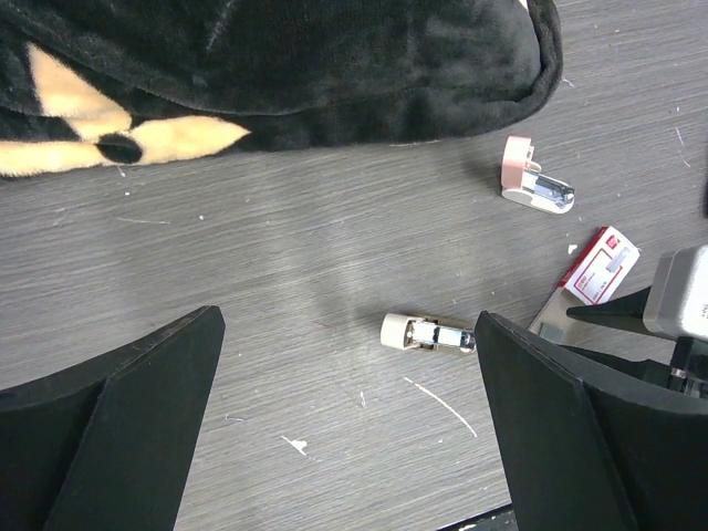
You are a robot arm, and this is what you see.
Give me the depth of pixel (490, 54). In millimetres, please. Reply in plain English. Roughly 277 millimetres from the viewpoint.
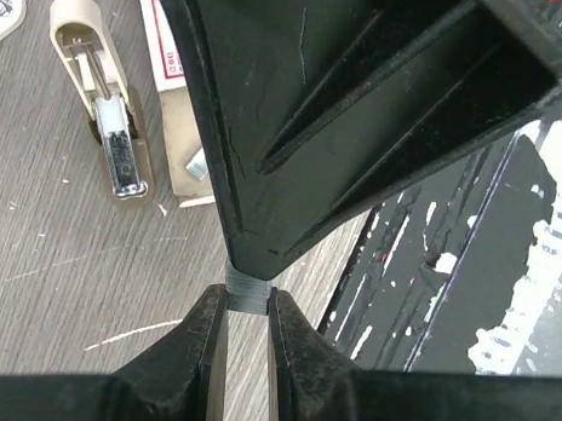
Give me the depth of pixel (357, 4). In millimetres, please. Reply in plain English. Roughly 81 millimetres from the viewpoint.
